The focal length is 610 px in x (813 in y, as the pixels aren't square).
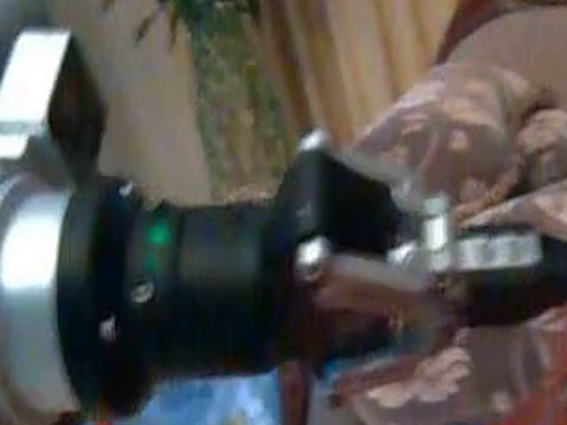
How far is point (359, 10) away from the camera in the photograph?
8.626 ft

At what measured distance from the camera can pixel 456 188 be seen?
101.2cm

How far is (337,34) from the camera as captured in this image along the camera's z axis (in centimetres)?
271.7

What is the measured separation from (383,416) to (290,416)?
0.872 feet

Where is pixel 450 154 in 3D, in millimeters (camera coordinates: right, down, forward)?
(291, -75, 1031)

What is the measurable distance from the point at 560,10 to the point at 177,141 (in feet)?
5.687

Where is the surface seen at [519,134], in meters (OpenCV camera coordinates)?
(0.547, -0.137, 1.358)

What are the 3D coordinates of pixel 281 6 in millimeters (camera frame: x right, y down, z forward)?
(2, -695, 2829)

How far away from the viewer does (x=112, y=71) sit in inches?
105.81

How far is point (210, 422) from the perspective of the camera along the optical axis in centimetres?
139.6

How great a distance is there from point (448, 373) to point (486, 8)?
44.88 inches

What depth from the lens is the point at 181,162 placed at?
282.5 cm

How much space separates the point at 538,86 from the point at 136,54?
1.774m

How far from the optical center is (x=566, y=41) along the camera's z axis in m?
1.544

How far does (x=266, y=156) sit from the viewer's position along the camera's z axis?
2.201 m

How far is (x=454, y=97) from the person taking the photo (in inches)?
46.26
